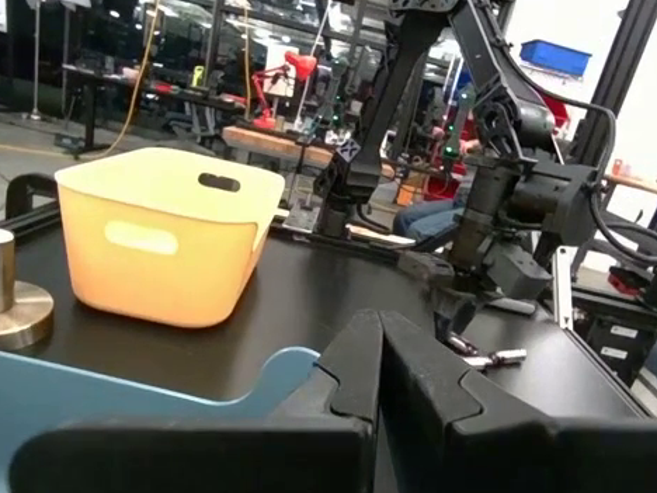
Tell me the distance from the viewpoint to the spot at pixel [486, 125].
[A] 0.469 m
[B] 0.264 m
[A] 0.469 m
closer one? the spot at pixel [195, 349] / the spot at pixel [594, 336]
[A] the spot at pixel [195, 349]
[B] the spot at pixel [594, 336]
[A] the spot at pixel [195, 349]
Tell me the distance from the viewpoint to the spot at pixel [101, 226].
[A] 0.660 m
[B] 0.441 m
[B] 0.441 m
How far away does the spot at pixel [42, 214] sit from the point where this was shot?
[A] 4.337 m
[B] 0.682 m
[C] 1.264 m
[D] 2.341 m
[B] 0.682 m
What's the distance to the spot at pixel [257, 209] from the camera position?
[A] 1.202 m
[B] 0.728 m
[B] 0.728 m
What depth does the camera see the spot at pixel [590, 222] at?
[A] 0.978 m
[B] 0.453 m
[B] 0.453 m
